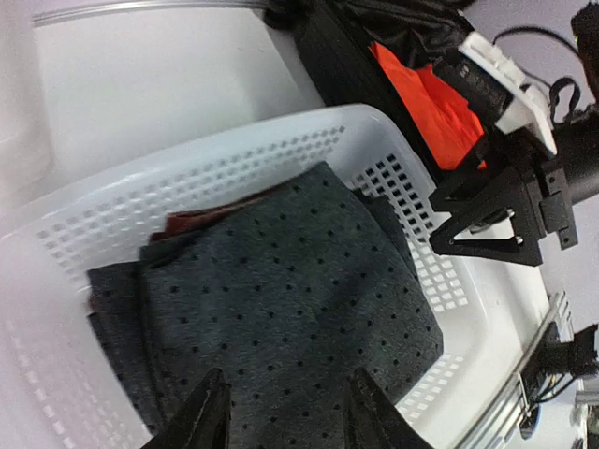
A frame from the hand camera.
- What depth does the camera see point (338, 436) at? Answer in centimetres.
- around 18.9 centimetres
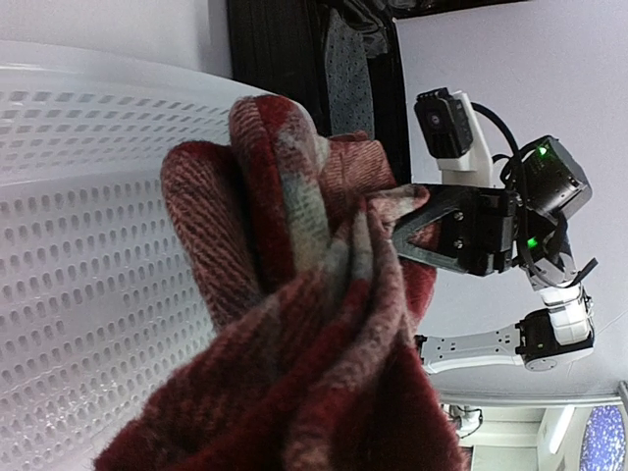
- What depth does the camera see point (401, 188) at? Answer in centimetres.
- around 21.5 centimetres
